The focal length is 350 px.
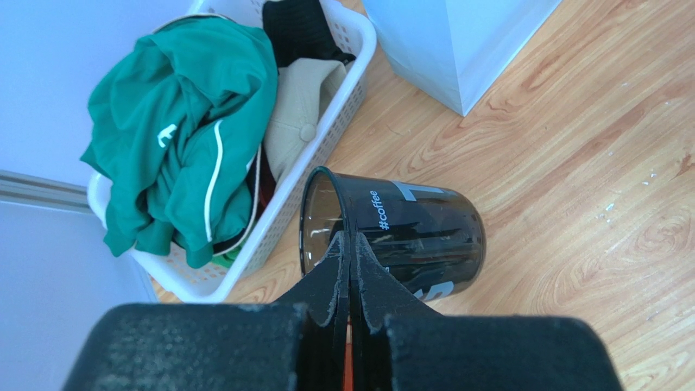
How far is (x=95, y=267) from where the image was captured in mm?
536

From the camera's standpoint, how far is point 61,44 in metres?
0.409

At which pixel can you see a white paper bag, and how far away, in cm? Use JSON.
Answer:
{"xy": [457, 41], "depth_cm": 27.2}

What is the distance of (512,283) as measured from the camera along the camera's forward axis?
359 millimetres

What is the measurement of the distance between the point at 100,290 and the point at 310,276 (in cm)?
56.9

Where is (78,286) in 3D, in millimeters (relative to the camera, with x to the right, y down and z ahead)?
(-388, 124, 494)

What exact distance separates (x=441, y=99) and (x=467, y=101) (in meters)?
0.032

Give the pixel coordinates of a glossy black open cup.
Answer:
(424, 236)

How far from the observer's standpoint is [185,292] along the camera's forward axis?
36.4 cm

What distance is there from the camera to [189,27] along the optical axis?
30.1 centimetres

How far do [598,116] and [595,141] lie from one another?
0.027 meters

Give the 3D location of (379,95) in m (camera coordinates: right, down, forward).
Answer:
(0.034, -0.131, 0.449)

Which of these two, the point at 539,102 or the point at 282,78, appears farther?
the point at 539,102

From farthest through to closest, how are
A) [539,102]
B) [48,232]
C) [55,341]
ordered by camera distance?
[48,232]
[55,341]
[539,102]

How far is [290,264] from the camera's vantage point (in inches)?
17.67

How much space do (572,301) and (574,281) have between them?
20mm

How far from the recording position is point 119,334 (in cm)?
3.1

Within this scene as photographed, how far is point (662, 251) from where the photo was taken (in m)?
0.322

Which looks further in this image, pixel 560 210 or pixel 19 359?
pixel 19 359
